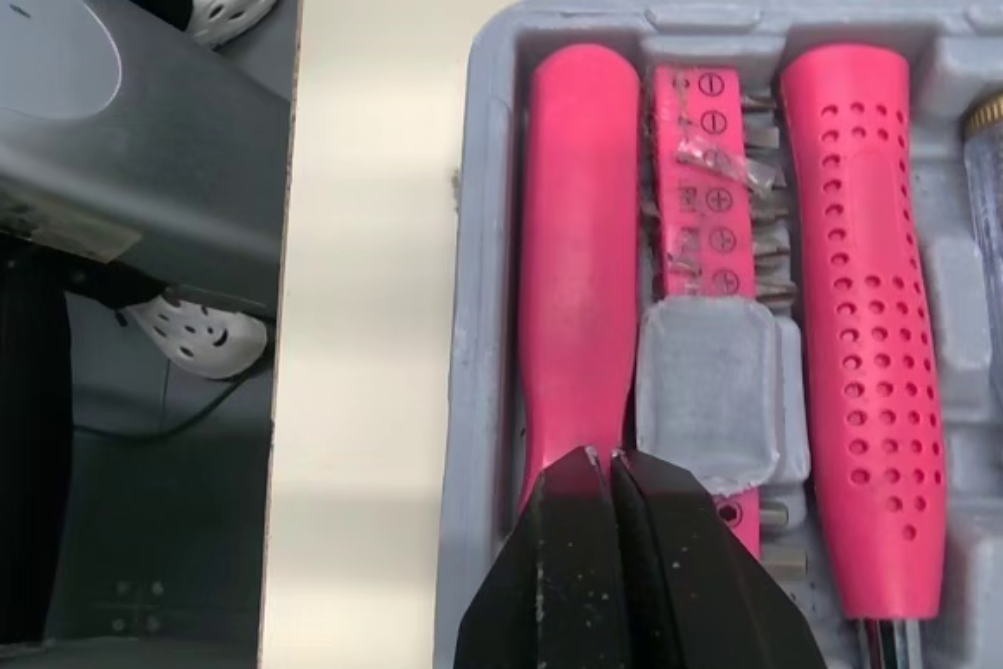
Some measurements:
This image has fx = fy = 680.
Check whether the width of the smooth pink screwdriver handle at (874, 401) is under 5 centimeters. yes
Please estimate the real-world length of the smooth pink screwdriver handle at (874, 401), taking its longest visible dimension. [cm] 9.9
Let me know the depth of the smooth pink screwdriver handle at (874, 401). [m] 0.110
